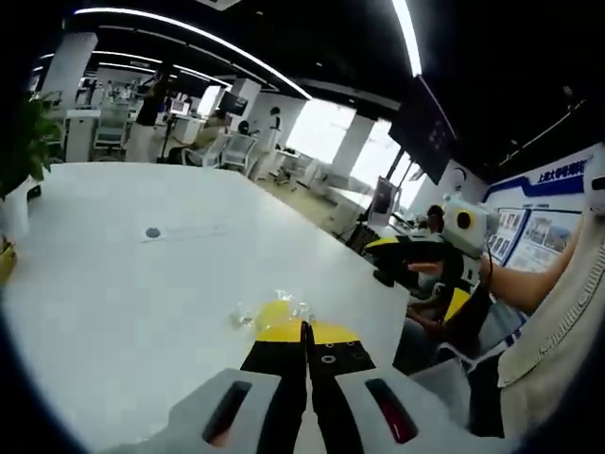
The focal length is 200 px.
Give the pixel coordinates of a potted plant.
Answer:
(24, 156)

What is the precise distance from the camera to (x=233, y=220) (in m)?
0.633

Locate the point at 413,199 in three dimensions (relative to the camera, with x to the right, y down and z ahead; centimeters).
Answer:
(254.3, -66.6, 425.6)

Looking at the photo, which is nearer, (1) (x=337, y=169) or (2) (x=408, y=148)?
(2) (x=408, y=148)

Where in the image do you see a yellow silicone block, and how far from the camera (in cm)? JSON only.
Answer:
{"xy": [276, 312], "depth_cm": 33.2}

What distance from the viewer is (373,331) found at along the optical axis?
1.440ft

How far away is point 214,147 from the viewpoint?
2155mm

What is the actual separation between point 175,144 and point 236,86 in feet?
10.009

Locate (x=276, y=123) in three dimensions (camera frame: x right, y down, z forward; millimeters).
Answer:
(-541, -1863, 3237)

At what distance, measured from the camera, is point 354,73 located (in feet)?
9.861

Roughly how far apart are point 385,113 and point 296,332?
5649 mm

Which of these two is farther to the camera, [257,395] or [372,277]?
[372,277]

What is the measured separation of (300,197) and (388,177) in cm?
363.4

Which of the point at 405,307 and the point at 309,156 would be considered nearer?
the point at 405,307

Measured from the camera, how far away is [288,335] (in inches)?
3.28

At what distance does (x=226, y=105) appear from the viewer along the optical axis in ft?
9.581

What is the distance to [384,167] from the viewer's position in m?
4.568

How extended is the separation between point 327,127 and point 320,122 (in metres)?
0.267

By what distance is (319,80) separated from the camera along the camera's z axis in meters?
4.001

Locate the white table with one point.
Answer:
(123,303)
